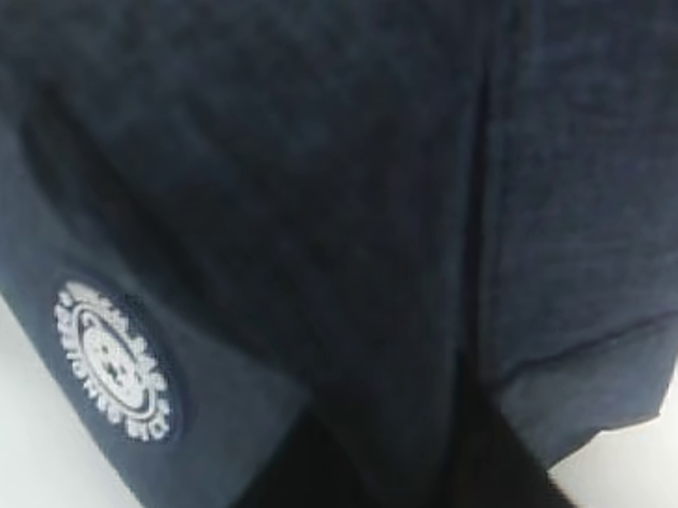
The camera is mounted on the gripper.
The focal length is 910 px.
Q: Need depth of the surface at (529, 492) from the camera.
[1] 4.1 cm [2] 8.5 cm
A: 2
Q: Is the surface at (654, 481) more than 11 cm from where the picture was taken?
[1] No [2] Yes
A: 2
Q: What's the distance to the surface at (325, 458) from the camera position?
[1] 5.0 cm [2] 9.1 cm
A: 2
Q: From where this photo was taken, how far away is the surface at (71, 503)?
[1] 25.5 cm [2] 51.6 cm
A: 1
